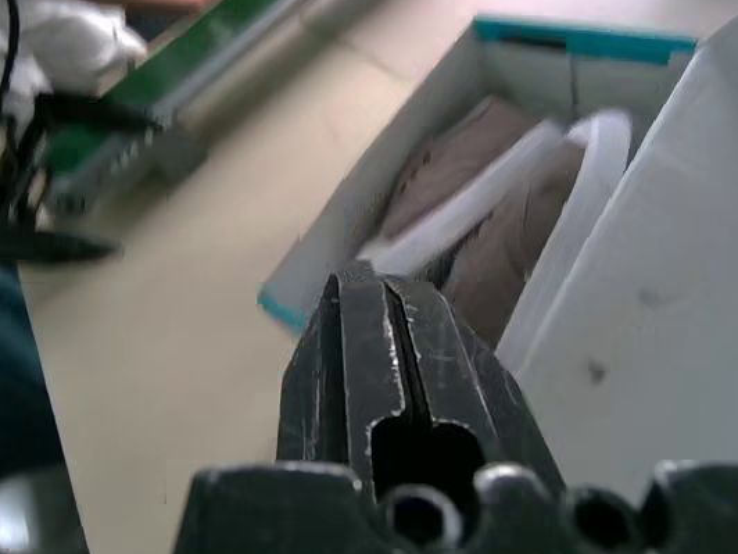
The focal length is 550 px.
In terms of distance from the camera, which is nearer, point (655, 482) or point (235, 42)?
point (655, 482)

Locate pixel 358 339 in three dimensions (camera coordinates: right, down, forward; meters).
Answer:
(-0.001, 0.008, 0.070)

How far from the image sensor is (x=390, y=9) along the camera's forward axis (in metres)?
0.505

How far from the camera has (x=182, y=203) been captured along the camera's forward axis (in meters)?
0.453

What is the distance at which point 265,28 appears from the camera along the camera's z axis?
0.470 metres

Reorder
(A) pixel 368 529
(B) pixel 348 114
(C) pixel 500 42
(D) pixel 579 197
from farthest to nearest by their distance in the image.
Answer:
(B) pixel 348 114 > (C) pixel 500 42 > (D) pixel 579 197 > (A) pixel 368 529

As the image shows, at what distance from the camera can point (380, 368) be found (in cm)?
6.6

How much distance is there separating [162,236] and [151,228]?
0.061 ft

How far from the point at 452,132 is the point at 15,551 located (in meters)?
0.426

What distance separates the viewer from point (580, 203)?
0.210 meters

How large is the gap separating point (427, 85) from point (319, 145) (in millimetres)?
149

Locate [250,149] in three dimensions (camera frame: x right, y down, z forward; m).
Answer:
(-0.102, -0.110, 0.466)

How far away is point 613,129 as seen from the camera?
225 millimetres

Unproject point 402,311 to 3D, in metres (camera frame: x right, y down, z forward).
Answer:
(0.005, 0.005, 0.077)

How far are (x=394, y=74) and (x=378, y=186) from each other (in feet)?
0.597

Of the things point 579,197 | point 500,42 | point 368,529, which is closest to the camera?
point 368,529

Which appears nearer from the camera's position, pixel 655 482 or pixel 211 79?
pixel 655 482

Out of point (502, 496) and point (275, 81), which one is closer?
point (502, 496)

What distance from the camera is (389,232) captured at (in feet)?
0.951

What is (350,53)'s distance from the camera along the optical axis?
1.611ft

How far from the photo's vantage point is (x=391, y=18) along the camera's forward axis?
495mm

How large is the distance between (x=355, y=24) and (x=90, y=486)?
0.440 metres

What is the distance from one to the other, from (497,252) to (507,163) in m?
0.045
